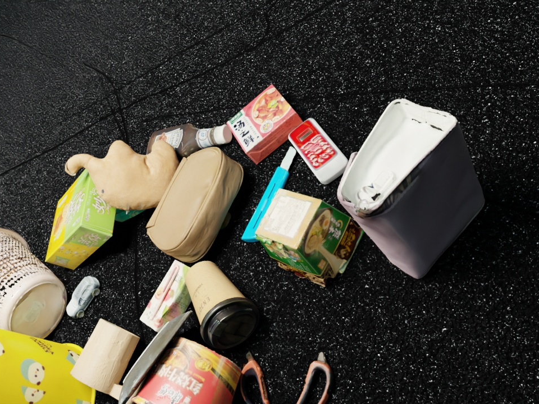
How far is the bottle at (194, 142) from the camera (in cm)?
105.7
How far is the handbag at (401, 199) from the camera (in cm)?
62.7
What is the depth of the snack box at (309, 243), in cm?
74.9
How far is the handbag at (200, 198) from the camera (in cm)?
92.2
